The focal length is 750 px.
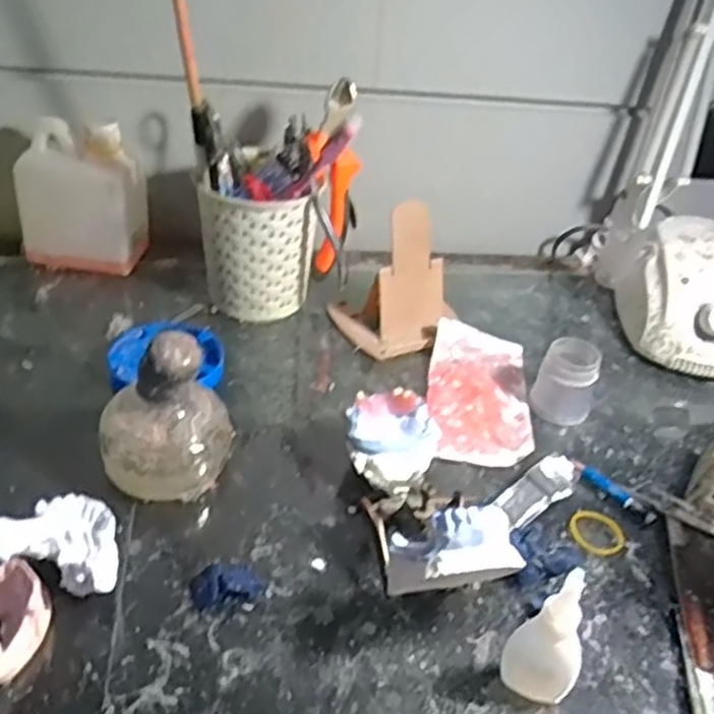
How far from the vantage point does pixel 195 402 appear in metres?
0.455

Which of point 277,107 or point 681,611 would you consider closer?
point 681,611

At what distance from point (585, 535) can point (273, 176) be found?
0.346 metres

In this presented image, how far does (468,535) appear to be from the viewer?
34.9 cm

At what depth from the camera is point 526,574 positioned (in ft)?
1.422

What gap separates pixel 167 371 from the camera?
41.2 centimetres

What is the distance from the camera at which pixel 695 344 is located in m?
0.586

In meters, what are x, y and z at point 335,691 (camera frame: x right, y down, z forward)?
(-0.011, 0.164, 0.370)

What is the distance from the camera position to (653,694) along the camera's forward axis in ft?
1.260

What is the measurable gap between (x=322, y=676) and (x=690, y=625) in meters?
0.203

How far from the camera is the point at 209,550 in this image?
1.415 ft

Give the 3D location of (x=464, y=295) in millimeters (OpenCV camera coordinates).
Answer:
(96, -55, 673)

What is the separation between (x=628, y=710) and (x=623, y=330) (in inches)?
13.70

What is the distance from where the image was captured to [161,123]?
0.654m

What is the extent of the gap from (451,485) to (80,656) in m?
0.242

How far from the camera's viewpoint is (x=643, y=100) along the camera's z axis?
0.690 metres

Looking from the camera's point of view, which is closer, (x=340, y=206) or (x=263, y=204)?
(x=263, y=204)

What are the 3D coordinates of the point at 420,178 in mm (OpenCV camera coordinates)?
(64, -179, 752)

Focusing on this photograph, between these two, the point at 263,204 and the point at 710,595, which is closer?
the point at 710,595

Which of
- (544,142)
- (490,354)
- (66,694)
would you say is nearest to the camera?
(66,694)

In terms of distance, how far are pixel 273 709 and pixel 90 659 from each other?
3.69 inches

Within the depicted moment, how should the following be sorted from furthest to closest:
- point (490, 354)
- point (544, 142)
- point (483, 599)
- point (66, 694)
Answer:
point (544, 142) → point (490, 354) → point (483, 599) → point (66, 694)

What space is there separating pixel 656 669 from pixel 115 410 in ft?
1.089
